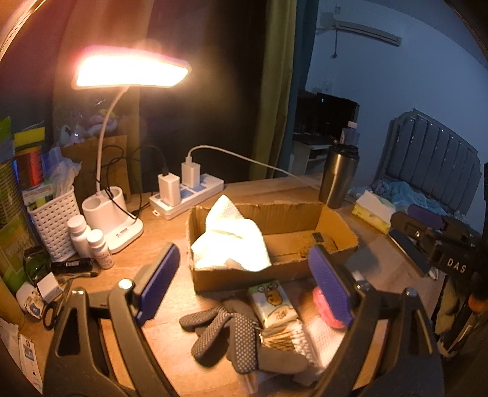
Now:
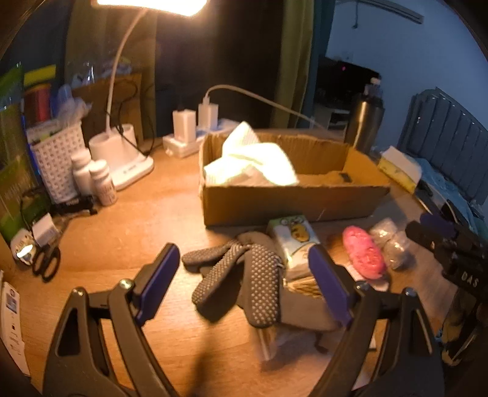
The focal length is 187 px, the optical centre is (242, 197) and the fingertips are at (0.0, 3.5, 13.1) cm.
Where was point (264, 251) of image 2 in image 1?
[244, 320]
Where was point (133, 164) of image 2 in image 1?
[124, 227]
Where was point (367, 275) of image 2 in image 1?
[332, 326]
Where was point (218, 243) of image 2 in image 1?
[207, 307]
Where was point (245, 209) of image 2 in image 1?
[228, 281]
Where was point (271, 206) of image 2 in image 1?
[249, 276]
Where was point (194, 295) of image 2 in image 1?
[193, 350]
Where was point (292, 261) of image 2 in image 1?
[267, 321]
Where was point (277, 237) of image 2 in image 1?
[255, 302]
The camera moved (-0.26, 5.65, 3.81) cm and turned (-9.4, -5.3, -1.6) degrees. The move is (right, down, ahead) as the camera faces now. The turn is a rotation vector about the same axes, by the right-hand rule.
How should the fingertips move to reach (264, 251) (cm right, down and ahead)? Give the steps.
Same point in image 1: (244, 320)
Lens distortion: too large to triangulate
Depth by eye: about 14.5 cm
Right of the camera: about 1.8 cm
Down from the camera: about 4.4 cm
Offset = (right, down, depth) - fingertips = (1.8, 4.4, 14.5) - (0.0, 3.5, 13.1) = (1.8, 0.9, 1.4) cm
Is that point where the fingertips would close? maybe
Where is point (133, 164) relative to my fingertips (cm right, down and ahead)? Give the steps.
Same point in image 1: (124, 227)
Lens distortion: too large to triangulate
Depth by eye: about 28.6 cm
Right of the camera: about -19.3 cm
Down from the camera: about -5.8 cm
Offset = (right, down, depth) - fingertips = (-19.3, -5.8, 28.6) - (0.0, 3.5, 13.1) = (-19.3, -9.3, 15.5) cm
Is that point where the fingertips would close? no
